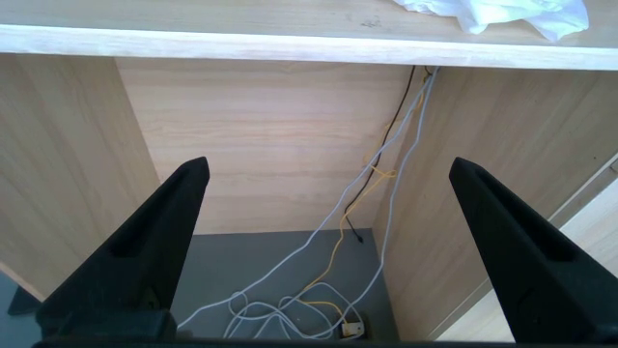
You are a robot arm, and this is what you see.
please estimate depth for the surface at (252, 220)
Answer:
About 111.1 centimeters from the camera.
what is distance between the surface at (356, 189) and the surface at (228, 252)
Answer:
About 48.4 centimeters apart.
what depth is the surface at (505, 108) at
Answer:
Estimated at 52.9 centimeters.
